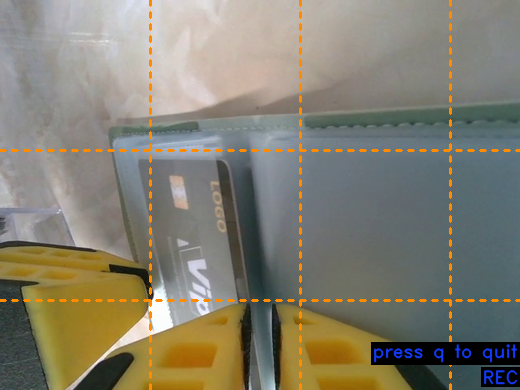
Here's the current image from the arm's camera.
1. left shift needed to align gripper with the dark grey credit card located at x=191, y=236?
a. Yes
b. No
a
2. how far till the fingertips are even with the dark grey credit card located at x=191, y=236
0.9 inches
